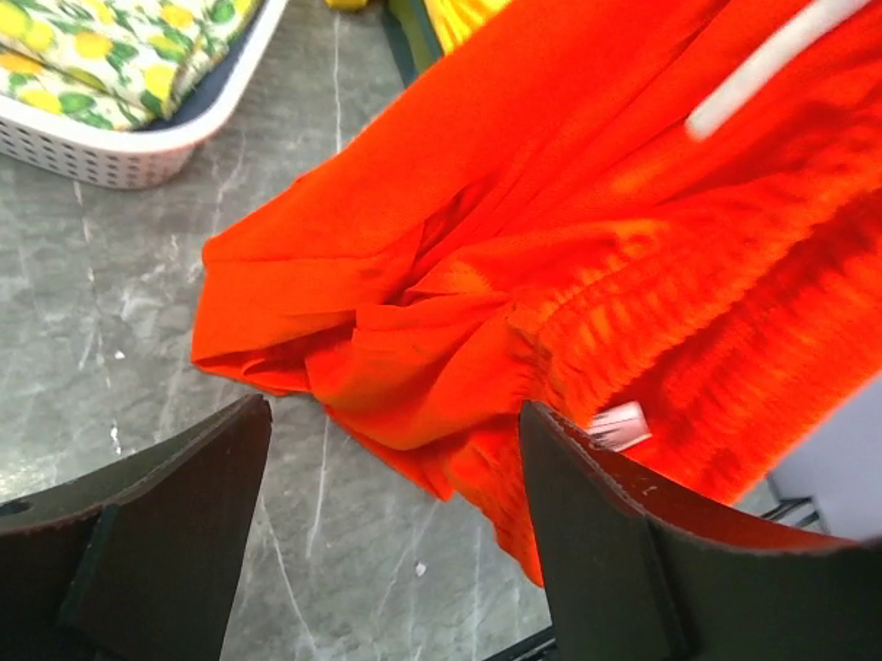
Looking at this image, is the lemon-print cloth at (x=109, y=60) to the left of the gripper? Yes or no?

yes

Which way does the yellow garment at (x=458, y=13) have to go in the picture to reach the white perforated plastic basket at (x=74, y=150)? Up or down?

down

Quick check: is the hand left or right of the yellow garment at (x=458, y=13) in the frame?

left

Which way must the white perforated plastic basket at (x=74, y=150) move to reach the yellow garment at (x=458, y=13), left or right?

right

